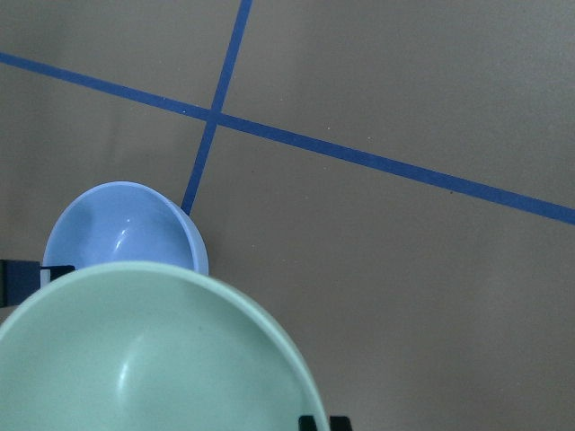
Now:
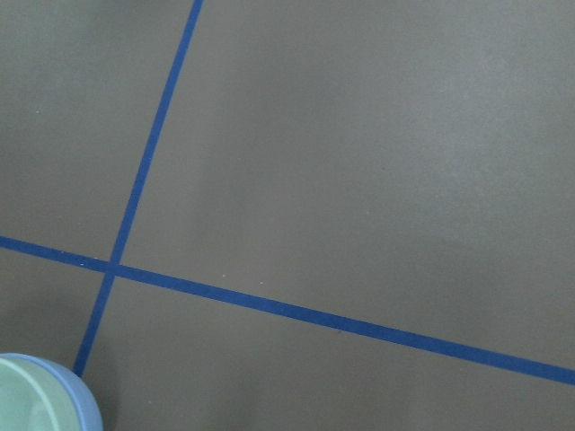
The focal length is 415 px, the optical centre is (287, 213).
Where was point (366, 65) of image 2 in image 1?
out of view
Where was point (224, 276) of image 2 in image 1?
[328, 128]
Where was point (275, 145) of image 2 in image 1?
out of view
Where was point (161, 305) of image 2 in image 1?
[262, 156]
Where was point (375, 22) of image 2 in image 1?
out of view
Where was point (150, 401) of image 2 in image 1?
[251, 245]
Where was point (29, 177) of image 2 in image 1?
[128, 19]
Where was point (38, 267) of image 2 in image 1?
[141, 112]
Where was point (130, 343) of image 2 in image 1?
[232, 190]
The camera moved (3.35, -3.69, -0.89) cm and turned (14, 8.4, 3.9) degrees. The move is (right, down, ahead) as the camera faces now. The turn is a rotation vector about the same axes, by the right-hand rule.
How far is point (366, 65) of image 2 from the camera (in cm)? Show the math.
Match in image 1: out of view, so can't triangulate
Estimated depth ≈ 35.9 cm
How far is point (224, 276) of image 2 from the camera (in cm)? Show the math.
Match in image 1: (328, 128)
Lens distortion: small
Corrected for the turn = (328, 128) rotated by (-14, -8.4, -3.9) degrees = (264, 230)
Shift in y = 230 - 276 = -46 px
Pixels from centre = 230 - 213 = 17 px
Depth = (focal length * move down - pixels from centre * move ahead) / shift = (415 * (-3.69) - 17 * (-0.89)) / (-46) = (-1531.35 - (-15.13)) / (-46) = -1516.22 / (-46) = 33.0 cm
